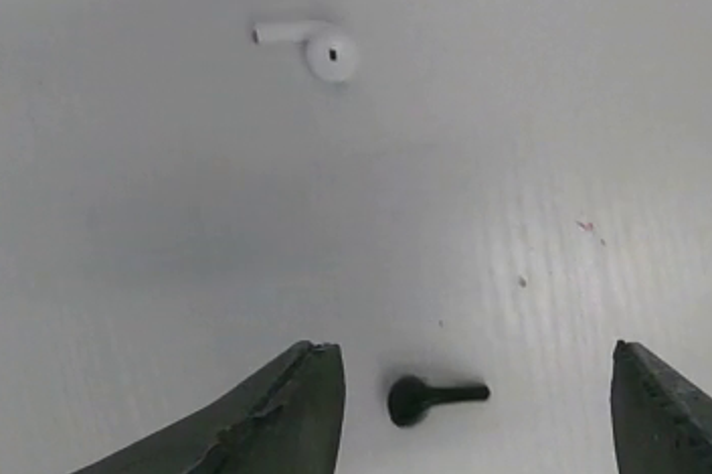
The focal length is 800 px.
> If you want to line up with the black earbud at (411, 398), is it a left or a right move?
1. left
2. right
1
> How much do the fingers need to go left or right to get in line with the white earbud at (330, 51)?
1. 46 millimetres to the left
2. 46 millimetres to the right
1
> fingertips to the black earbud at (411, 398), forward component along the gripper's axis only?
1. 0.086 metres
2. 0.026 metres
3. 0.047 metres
3
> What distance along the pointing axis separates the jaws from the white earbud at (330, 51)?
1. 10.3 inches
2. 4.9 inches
2
